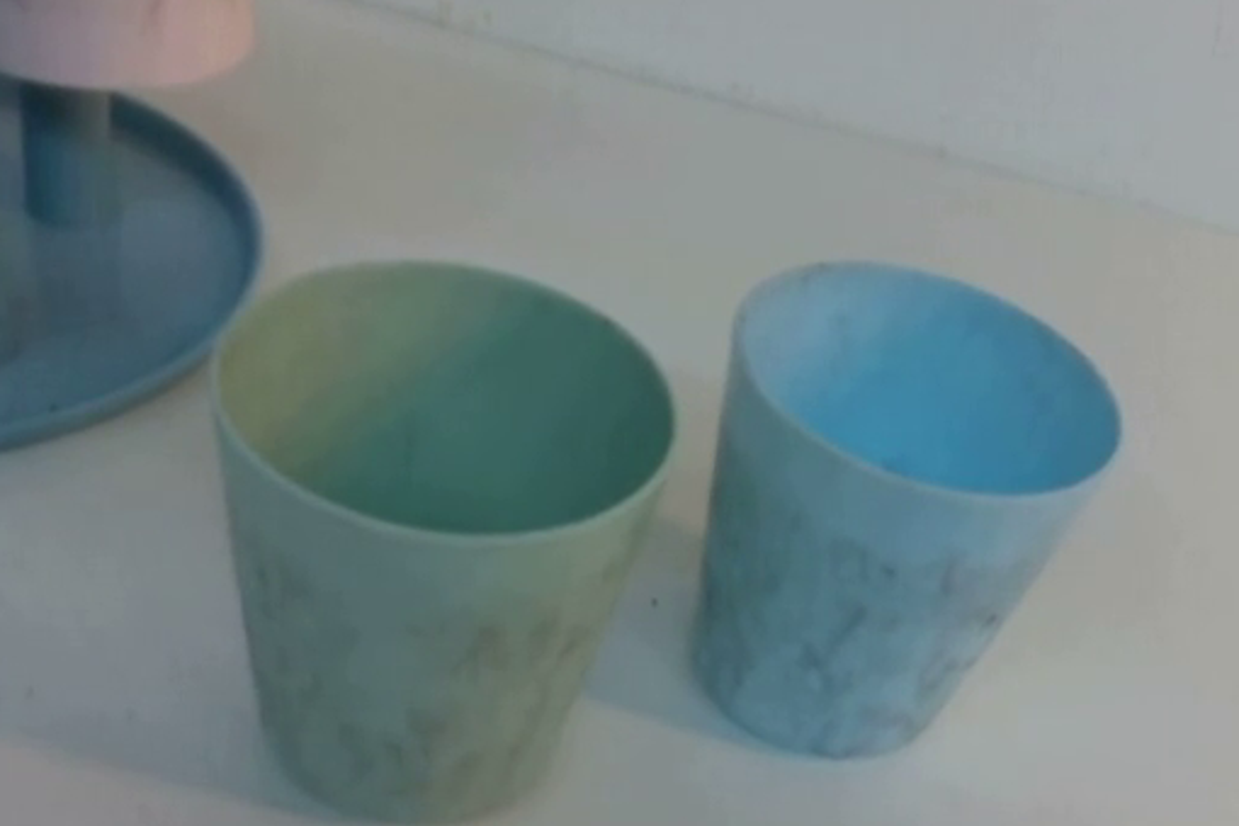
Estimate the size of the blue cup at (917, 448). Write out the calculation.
Actual size ~ 10.6 cm
Edges: (872, 755), (943, 277)
Apparent size = sqrt((943 - 872)**2 + (755 - 277)**2) = 483 px
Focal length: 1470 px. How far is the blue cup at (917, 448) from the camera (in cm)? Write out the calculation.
Distance = focal length * actual size / apparent size = 1470 * 10.6 / 483 = 32.3 cm
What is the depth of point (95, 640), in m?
0.308
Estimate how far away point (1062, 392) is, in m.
0.307
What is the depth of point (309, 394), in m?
0.269
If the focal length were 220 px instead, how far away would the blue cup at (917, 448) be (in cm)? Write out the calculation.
Distance = focal length * actual size / apparent size = 220 * 10.6 / 483 = 4.8 cm
